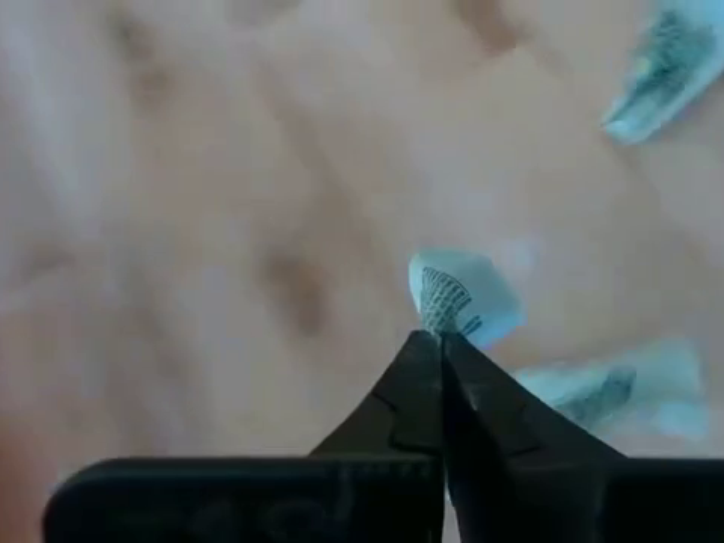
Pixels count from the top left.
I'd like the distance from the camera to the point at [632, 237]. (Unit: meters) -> About 0.145 m from the camera.
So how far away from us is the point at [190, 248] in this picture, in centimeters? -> About 18.0 cm.
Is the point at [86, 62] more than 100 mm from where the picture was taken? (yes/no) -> Yes
